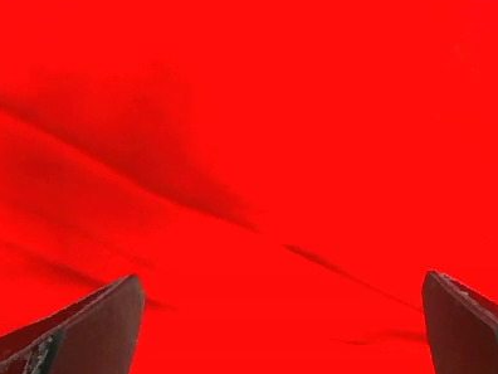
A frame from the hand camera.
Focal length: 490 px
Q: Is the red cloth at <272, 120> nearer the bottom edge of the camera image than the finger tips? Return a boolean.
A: false
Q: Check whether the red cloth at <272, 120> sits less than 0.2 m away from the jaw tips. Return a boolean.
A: true
